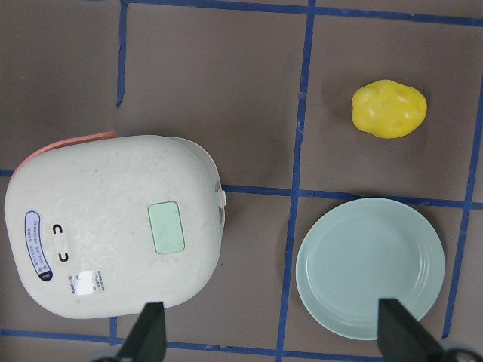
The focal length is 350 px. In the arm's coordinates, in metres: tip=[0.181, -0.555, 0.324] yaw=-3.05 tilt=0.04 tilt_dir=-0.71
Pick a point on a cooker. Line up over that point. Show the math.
Cooker: at (113, 226)
Spot straight below the gripper: (258, 207)
Offset right in the image ~ -0.126 m
Offset up in the image ~ 0.013 m, ignoring height (the point only appears below the landing spot because of the viewpoint)
Image right, in the arm's axes = (cos(yaw), sin(yaw)) = (cos(-3.05), sin(-3.05)) = (-0.996, -0.091)
Image up, in the arm's axes = (-sin(yaw), cos(yaw)) = (0.091, -0.996)
Move = offset right * image right + offset up * image up = -0.126 * (-0.996, -0.091) + 0.013 * (0.091, -0.996) = (0.127, -0.001) m
New position = tip + move = (0.181, -0.555) + (0.127, -0.001) = (0.308, -0.556) m
Distance to move = sqrt(0.127**2 + (-0.001)**2) = 0.127 m
Already lined up (within 0.02 m)? 0.127 >= 0.02, so no
